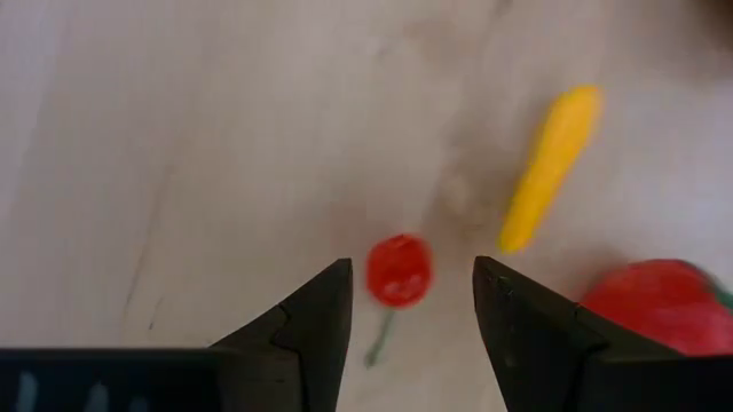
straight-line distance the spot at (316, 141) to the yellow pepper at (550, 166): 3.2 inches
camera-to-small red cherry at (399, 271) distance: 4.4 inches
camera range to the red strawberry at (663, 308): 4.4 inches
